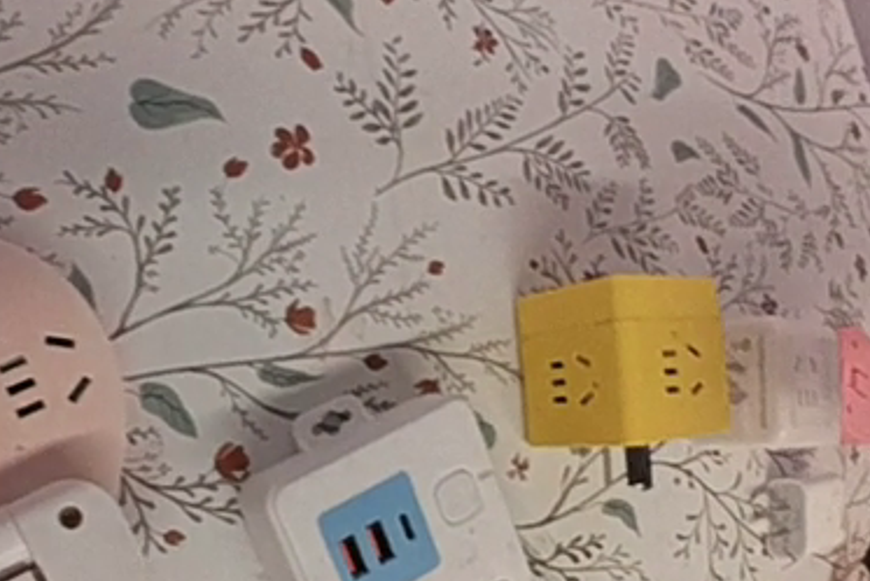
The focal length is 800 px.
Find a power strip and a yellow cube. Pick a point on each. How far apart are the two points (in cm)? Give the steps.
Power strip: pixel (386, 535), depth: about 24.0 cm
Yellow cube: pixel (623, 353), depth: about 25.6 cm
Offset in the image plane: about 9.8 cm
Depth offset = 25.6 - 24.0 = 1.6 cm
Distance = sqrt(offset in the image plane^2 + depth offset^2) = sqrt(9.8^2 + 1.6^2) = 9.9 cm
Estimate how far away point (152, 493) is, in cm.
23.8
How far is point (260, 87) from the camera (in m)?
0.27
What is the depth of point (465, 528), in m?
0.25
